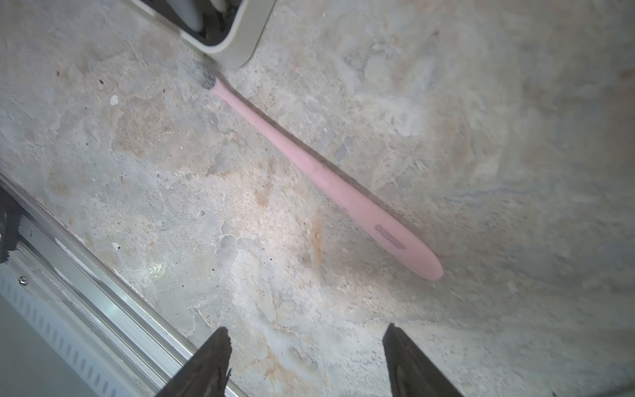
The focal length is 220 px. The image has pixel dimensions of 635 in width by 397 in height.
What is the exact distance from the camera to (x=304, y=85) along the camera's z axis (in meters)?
0.13

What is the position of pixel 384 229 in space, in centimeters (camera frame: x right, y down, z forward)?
(4.4, 1.0, 12.8)

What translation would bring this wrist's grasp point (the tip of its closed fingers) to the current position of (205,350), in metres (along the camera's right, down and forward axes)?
(-0.036, -0.006, -0.019)

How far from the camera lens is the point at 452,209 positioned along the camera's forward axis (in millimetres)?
116

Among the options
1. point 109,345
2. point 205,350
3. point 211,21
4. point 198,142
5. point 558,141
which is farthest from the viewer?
point 109,345

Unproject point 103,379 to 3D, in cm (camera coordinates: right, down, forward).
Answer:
(-21.0, 16.1, 22.8)

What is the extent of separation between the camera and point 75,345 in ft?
0.77

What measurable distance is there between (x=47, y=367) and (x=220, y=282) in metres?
0.28

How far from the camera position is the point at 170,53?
15.1cm

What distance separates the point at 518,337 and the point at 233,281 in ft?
0.57

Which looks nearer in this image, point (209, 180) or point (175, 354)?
point (209, 180)

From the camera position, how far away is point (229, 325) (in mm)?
174

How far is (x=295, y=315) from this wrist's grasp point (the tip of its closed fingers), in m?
0.06

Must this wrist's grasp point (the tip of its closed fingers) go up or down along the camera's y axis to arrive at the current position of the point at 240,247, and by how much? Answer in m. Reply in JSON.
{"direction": "up", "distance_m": 0.026}

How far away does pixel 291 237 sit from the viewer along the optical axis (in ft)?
0.48

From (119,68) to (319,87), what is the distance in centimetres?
15.5

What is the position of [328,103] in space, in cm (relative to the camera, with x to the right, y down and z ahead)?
(1.2, -5.6, 12.6)

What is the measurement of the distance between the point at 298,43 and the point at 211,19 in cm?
4.8

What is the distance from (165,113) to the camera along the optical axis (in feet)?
0.52

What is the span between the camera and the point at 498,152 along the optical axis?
10.7 centimetres

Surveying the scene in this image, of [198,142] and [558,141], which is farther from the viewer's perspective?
[198,142]

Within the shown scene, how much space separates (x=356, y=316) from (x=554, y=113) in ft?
0.45

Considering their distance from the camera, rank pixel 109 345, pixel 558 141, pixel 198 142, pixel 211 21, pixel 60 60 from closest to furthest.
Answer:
pixel 558 141
pixel 211 21
pixel 198 142
pixel 60 60
pixel 109 345

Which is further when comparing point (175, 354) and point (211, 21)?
point (175, 354)

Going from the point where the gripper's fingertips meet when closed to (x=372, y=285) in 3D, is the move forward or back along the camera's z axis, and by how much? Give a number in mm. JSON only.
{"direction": "forward", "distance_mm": 41}

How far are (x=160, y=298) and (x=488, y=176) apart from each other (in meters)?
0.25

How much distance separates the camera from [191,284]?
17.9cm
